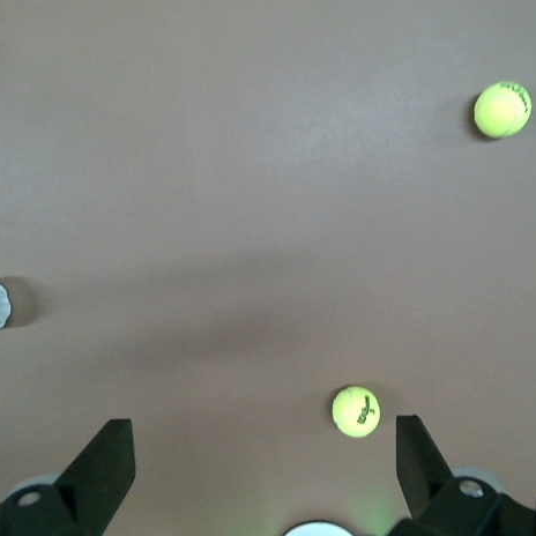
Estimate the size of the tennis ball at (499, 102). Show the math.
True size ~ 6.7 cm
Opposite edges: (493, 84), (510, 134)
Size in pixels = sqrt((510 - 493)**2 + (134 - 84)**2) = 53 px
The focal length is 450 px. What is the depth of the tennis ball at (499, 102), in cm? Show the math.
Depth = focal length * true size / size in pixels = 450 * 6.7 / 53 = 56.9 cm
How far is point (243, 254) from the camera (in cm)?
63.8
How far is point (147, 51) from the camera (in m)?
0.587
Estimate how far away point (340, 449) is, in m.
0.695
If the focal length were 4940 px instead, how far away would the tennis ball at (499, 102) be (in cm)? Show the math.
Depth = focal length * true size / size in pixels = 4940 * 6.7 / 53 = 624.5 cm
